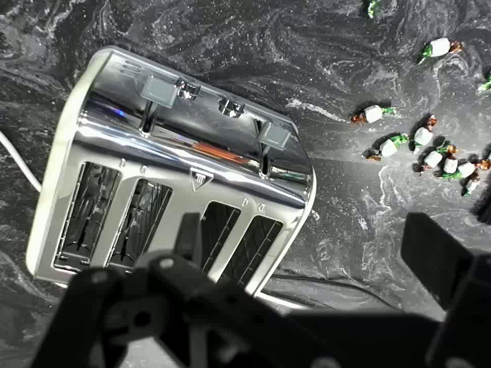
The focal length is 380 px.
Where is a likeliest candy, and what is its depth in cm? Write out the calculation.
Location: (439, 47)
Endpoints: (422, 53), (460, 41)
Apparent size = sqrt((460 - 422)**2 + (53 - 41)**2) = 40 px
Physical size ~ 5.1 cm
Depth = focal length * physical size / apparent size = 380 * 5.1 / 40 = 48.4 cm
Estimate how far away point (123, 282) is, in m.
0.11
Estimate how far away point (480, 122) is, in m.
0.56
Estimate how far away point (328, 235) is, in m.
0.64
